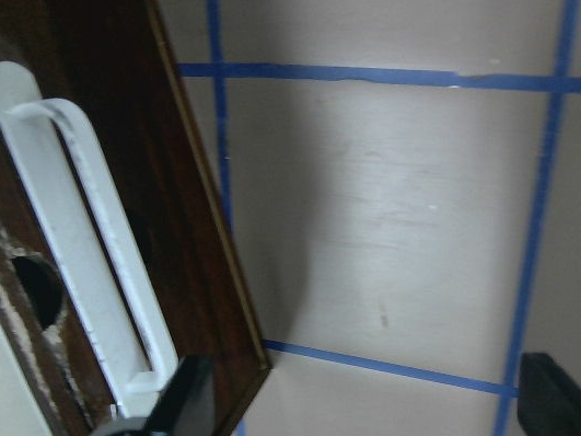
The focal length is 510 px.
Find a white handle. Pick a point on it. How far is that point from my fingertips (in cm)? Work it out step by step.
Where the fingertips would meet: pixel (364, 364), depth ≈ 15.9 cm
White handle: pixel (25, 116), depth ≈ 24.6 cm
Ahead = object depth − fingertip depth = 24.6 − 15.9 = 8.7 cm
Right of the fingertips ≈ -15.7 cm
Down from the fingertips ≈ -9.8 cm
Distance = √(ahead² + right² + down²) = √(8.7² + (-15.7)² + (-9.8)²) = 20.5 cm
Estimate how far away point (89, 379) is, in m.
0.28
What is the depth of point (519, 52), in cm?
32.5
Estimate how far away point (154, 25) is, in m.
0.37
